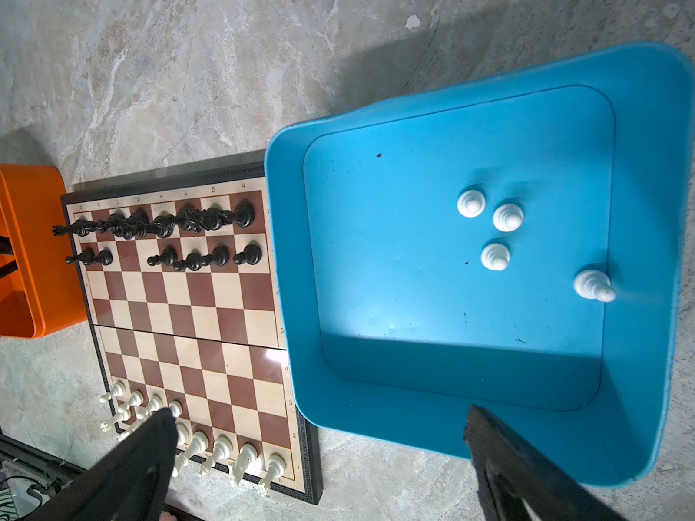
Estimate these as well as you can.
Euclidean distance to the gripper's fingertips: which is smaller, that of the orange tray at column 2, row 199 or that of the black pawn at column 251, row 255? Name the object.
[1] the black pawn
[2] the orange tray
Answer:
[1] the black pawn
Tell me, which is farther from the gripper's fingertips: the blue tray at column 416, row 333 or the board at column 184, row 330?
[1] the blue tray
[2] the board
Answer:
[2] the board
